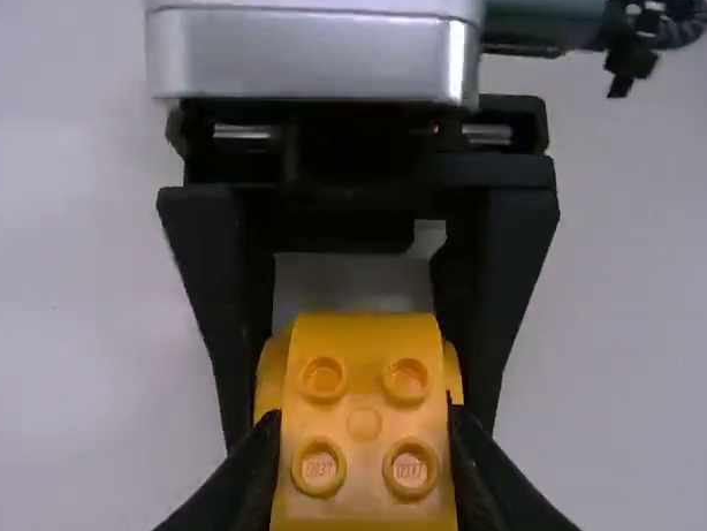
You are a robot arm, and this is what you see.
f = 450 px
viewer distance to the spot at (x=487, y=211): 4 inches
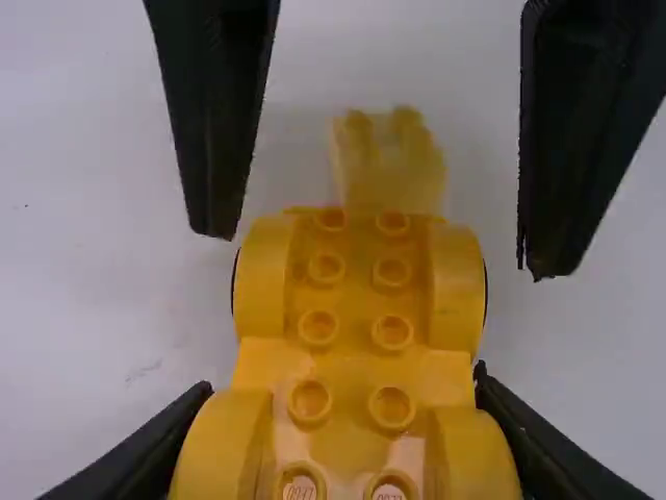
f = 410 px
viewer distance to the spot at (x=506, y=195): 6 inches
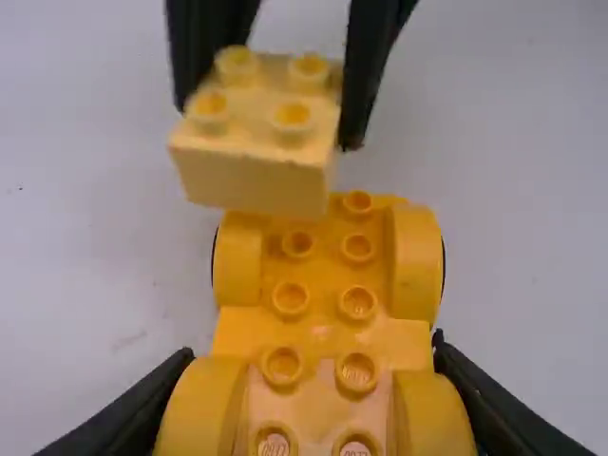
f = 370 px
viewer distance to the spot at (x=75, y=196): 6 inches
